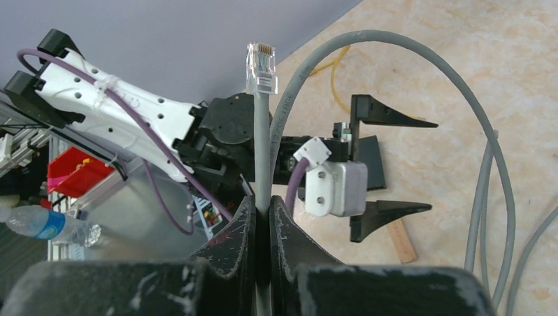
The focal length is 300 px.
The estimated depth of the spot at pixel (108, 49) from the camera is 0.64 m.
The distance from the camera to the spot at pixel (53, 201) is 0.91 m.
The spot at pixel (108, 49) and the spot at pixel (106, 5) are 0.09 m apart.
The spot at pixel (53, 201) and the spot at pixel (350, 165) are 1.02 m apart.
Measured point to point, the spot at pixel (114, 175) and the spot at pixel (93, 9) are 0.45 m apart.
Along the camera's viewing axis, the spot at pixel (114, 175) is 0.85 m out.
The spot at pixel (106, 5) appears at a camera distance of 0.58 m.
